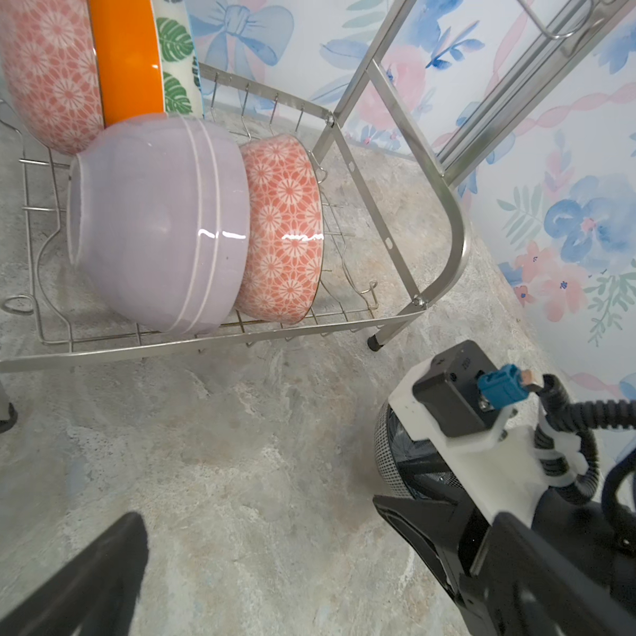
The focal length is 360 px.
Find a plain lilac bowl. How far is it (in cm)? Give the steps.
Position in the image: (158, 186)
Opposite edges: (68, 218), (248, 228)
Size in pixels = √((248 − 68)² + (228 − 218)²) = 180 px
Real size ≈ 8.1 cm
Depth = focal length × real size ÷ size in pixels = 360 × 8.1 ÷ 180 = 16.2 cm
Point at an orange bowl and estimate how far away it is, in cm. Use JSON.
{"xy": [123, 23], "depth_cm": 19.2}
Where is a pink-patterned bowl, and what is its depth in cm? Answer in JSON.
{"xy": [285, 213], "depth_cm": 19.4}
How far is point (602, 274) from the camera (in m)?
0.599
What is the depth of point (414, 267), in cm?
51.3
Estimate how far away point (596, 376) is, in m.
0.620
